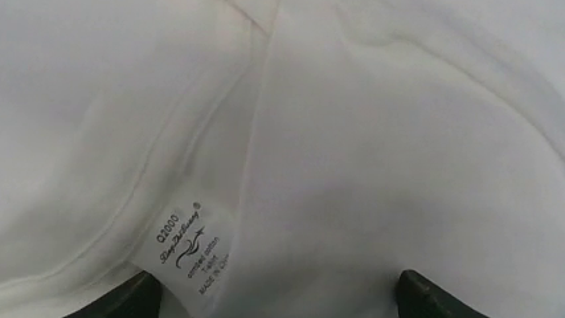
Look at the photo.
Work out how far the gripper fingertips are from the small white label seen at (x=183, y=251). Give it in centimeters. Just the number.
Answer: 2.9
